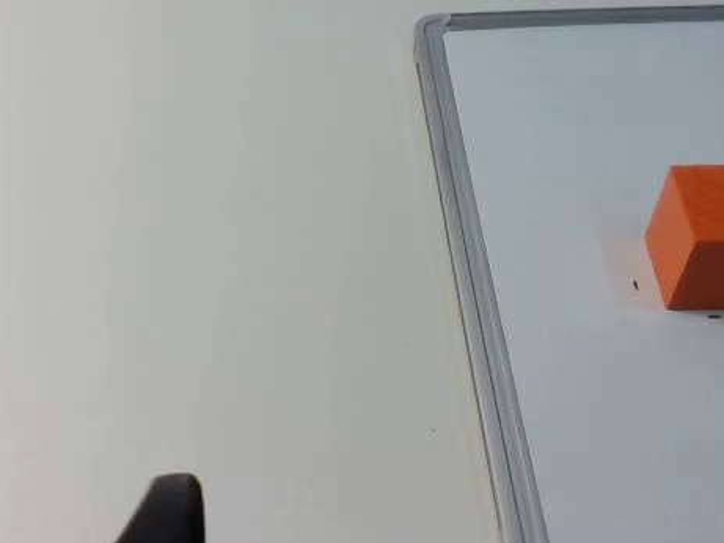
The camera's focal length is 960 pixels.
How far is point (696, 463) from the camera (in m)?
0.42
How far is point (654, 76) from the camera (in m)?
0.59
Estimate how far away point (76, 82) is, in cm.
62.0
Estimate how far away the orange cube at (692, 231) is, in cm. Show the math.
Real size ≈ 7.0 cm
Opposite edges: (692, 165), (692, 309)
Size in the image = 309 − 165 = 144 px
Depth = focal length × real size / size in the image = 960 × 7.0 / 144 = 46.7 cm
